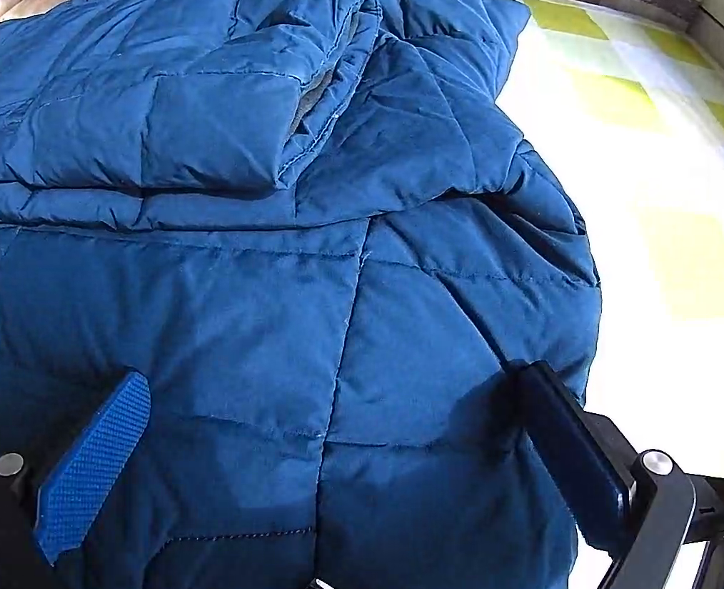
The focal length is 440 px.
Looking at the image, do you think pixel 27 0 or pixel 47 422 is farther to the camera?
pixel 27 0

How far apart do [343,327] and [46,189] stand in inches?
4.51

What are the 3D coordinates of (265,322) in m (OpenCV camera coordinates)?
(-0.024, 0.007, 0.110)

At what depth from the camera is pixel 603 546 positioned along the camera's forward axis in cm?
6.3

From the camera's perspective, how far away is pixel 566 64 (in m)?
0.222

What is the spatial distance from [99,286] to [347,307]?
7.4 cm

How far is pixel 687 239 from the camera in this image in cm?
15.2

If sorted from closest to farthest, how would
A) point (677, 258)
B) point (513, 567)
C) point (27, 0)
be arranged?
point (513, 567), point (677, 258), point (27, 0)

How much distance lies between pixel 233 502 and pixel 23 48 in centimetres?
25.3

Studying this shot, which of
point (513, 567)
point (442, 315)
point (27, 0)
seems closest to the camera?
point (513, 567)

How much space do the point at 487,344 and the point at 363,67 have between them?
0.348 feet

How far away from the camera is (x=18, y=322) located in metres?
0.109

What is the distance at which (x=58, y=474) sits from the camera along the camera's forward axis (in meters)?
0.059

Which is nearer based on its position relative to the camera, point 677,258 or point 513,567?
point 513,567

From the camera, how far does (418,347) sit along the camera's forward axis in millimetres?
105

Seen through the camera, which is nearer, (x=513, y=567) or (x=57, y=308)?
(x=513, y=567)

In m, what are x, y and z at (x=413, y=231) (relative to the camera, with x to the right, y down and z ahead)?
(0.014, -0.017, 0.119)

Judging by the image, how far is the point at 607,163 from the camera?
0.175 metres

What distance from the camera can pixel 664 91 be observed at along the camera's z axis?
0.214 m

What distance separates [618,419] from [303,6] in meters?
0.176

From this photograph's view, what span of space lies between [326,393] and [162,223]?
71 mm

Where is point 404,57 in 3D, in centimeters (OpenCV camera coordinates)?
(1.7, -8.9, 14.9)

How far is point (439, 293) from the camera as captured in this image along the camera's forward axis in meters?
0.111
